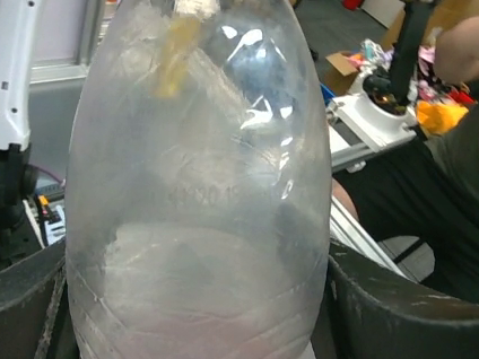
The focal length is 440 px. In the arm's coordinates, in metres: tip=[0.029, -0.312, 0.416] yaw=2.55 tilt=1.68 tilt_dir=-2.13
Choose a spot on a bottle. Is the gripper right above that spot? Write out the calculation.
Bottle: pixel (198, 221)
Spot straight below the gripper: (199, 210)
Offset right in the picture ≈ -0.015 m
Offset up in the picture ≈ -0.049 m
Picture right, in the arm's axes = (cos(yaw), sin(yaw)) = (cos(2.55), sin(2.55)) = (-0.830, 0.558)
Picture up, in the arm's axes = (-sin(yaw), cos(yaw)) = (-0.558, -0.830)
Move = offset right × picture right + offset up × picture up = -0.015 × (-0.830, 0.558) + (-0.049) × (-0.558, -0.830) = (0.040, 0.032) m
New position = tip + move = (0.029, -0.312) + (0.040, 0.032) = (0.069, -0.280) m
Length of the move = √(0.040² + 0.032²) = 0.051 m
Lined up (within 0.02 m)? 0.051 ≥ 0.02, so no
